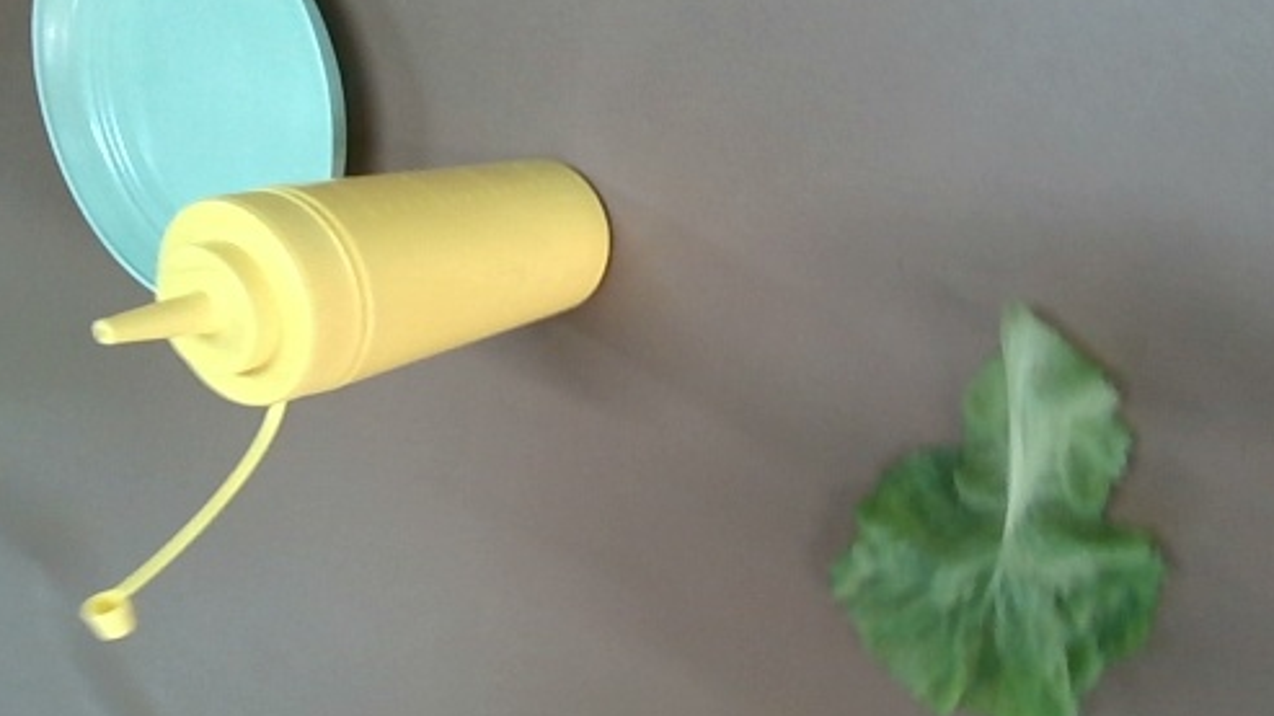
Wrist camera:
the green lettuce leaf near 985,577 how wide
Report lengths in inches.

4.3

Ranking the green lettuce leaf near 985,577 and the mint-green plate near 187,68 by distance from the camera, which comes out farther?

mint-green plate

